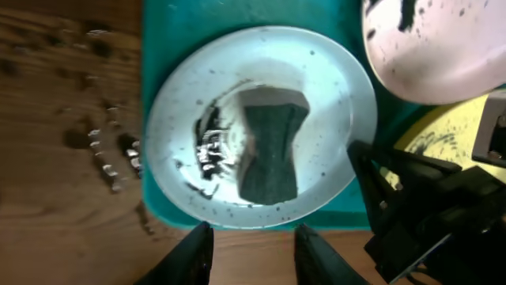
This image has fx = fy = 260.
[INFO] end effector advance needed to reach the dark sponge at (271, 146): 0.10 metres.
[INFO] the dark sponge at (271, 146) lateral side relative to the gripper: Right.
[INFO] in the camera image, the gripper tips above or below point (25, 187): Below.
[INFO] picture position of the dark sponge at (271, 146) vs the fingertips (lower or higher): Higher.
